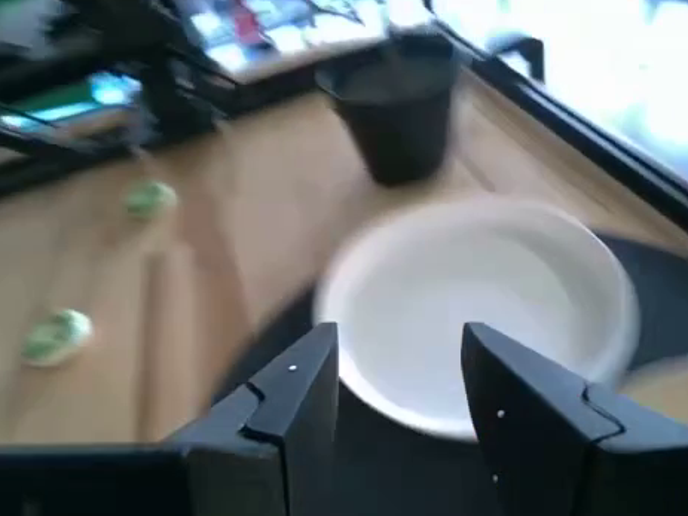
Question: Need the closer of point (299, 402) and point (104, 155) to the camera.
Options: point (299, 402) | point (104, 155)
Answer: point (299, 402)

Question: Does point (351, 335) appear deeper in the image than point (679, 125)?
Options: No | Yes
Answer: No

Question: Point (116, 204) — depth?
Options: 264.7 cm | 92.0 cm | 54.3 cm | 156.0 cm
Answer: 54.3 cm

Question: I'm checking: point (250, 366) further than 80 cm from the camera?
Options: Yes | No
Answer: No

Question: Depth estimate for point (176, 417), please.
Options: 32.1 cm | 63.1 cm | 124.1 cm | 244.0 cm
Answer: 32.1 cm

